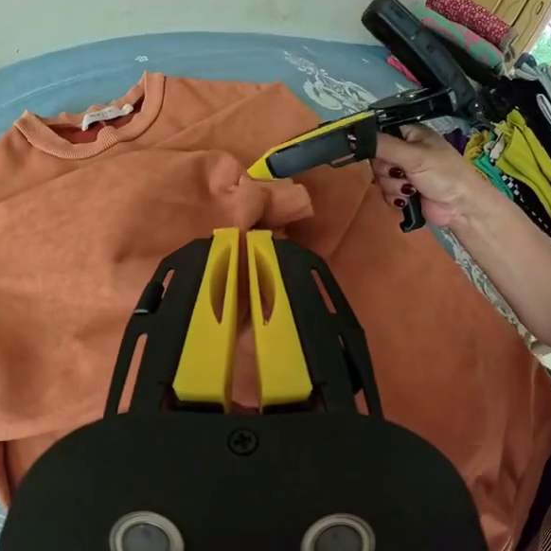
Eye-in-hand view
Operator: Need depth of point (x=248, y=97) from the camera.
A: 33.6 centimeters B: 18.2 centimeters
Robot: A
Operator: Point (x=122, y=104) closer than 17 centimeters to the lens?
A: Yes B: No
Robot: B
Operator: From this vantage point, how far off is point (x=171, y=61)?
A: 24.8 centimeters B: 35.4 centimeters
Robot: B
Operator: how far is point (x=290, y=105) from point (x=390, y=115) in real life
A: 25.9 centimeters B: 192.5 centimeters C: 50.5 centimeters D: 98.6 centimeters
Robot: A
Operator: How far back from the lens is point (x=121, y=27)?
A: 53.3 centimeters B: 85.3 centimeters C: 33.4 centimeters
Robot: C
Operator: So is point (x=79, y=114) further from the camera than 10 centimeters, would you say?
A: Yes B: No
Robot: A
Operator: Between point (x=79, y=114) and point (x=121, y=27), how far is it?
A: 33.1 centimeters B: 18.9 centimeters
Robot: A
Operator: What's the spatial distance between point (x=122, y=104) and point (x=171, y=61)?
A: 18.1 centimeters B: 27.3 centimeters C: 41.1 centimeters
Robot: A
